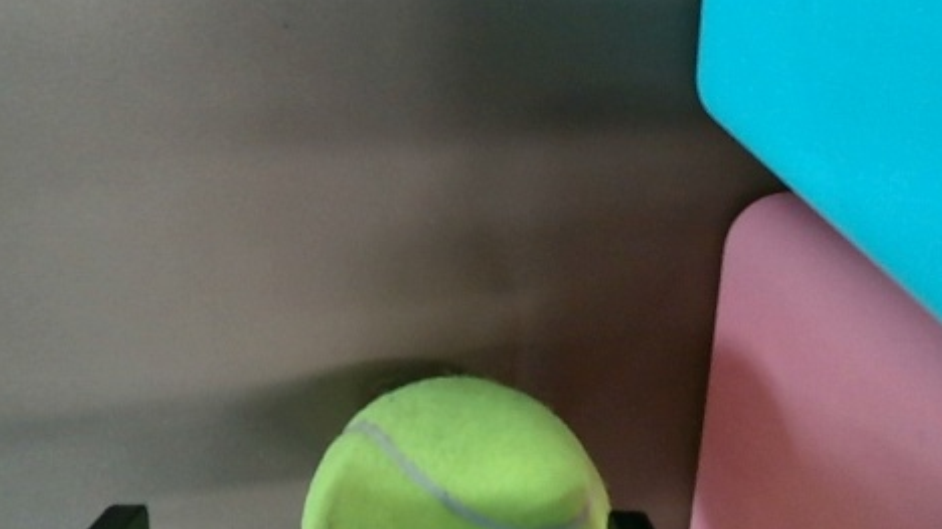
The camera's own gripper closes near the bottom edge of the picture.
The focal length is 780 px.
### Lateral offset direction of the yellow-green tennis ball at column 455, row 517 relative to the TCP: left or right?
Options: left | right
right

